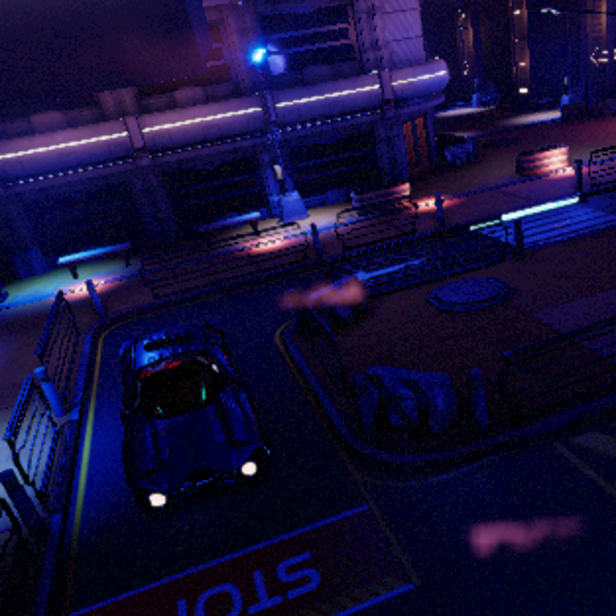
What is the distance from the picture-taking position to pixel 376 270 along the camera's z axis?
62.8 feet

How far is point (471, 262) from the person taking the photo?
1805 centimetres

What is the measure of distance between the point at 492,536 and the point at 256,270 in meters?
14.2

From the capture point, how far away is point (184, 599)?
8.02 m

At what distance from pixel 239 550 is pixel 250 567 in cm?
46

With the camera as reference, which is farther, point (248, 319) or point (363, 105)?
point (363, 105)

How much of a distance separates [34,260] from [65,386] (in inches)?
500

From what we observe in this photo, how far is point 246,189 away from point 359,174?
16.1 feet

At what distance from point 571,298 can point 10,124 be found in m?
20.7

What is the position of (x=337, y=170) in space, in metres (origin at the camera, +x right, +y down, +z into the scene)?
(1.51, -5.71, 28.28)

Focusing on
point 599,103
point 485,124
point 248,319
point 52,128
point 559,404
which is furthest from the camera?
point 485,124

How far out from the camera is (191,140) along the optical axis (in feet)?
84.6

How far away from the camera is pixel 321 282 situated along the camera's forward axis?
19.2 metres

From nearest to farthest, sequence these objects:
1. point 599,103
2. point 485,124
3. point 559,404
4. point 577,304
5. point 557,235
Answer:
point 559,404, point 577,304, point 557,235, point 599,103, point 485,124

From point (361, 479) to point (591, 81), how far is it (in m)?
38.8

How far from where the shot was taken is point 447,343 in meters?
12.9

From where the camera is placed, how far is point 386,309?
15450 mm

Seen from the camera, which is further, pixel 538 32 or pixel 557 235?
pixel 538 32

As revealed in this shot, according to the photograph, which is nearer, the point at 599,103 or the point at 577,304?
the point at 577,304

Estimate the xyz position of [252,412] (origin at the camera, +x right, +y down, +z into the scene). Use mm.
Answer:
(-819, 1719, 10211)

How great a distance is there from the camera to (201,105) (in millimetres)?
25589

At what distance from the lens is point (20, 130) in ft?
83.3

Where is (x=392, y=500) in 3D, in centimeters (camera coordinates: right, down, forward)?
(126, 284, 884)
